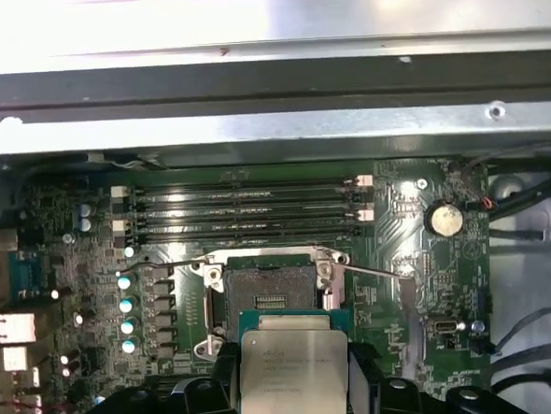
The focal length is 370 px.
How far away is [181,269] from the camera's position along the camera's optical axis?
0.239 meters

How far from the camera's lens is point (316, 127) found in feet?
0.290

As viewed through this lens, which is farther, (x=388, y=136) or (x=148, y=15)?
(x=148, y=15)

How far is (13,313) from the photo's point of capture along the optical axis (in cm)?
21.0

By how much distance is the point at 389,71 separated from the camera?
87mm

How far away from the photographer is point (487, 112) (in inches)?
3.48

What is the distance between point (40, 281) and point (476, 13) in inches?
13.40

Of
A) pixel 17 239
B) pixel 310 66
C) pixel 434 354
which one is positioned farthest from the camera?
pixel 434 354

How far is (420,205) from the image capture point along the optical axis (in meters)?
0.239

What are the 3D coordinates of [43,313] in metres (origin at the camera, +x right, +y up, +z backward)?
(-0.141, -0.065, -0.220)

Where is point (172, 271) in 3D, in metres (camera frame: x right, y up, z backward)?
(-0.067, -0.042, -0.238)

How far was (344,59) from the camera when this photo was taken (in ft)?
0.285

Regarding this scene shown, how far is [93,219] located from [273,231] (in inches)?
4.60

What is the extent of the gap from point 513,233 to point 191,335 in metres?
0.230

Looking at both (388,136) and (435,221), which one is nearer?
(388,136)

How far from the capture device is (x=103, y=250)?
239mm

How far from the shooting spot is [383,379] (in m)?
0.117

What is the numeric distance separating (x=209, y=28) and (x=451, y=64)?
0.682 ft

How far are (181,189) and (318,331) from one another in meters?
0.133

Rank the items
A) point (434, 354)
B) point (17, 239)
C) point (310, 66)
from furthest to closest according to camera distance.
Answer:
point (434, 354)
point (17, 239)
point (310, 66)

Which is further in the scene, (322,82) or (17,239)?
(17,239)

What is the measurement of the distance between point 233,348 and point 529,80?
13.1 centimetres

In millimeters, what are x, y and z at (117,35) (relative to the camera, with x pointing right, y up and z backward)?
(-109, 118, -253)
